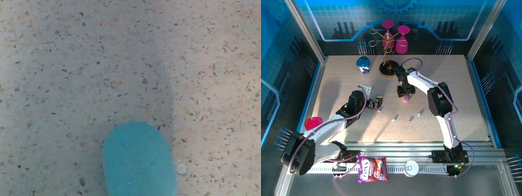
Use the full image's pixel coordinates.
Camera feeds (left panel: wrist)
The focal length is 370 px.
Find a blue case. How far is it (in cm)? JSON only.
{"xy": [140, 171], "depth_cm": 21.2}
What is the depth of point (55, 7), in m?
0.312
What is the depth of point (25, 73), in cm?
27.3
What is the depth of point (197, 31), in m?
0.311
